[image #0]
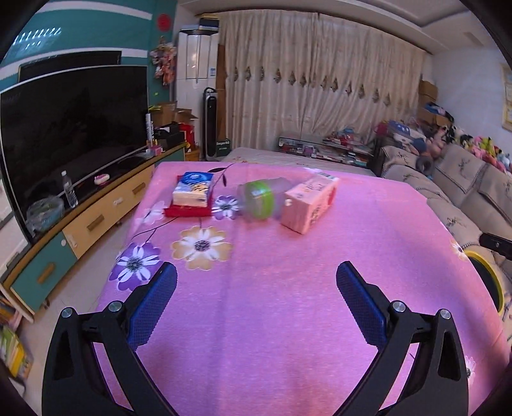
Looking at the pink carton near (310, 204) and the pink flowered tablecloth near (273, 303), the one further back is the pink carton.
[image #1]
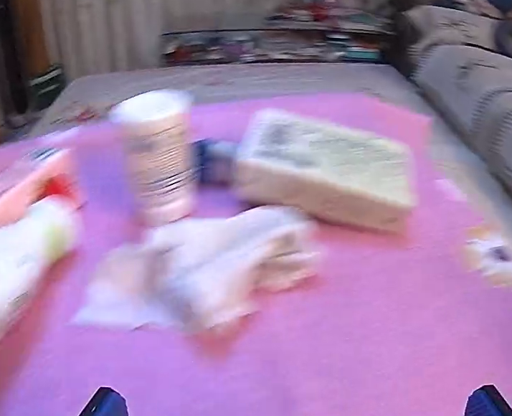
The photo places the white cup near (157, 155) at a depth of 27.3 cm.
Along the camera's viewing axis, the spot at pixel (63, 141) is 36.5 cm out.
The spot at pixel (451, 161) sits 142.0 cm from the camera.
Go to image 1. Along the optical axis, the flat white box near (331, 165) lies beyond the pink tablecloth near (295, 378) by 8.3 cm.
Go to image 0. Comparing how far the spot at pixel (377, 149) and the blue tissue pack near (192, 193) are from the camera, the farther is the spot at pixel (377, 149).
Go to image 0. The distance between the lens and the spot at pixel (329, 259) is 21.5 cm.
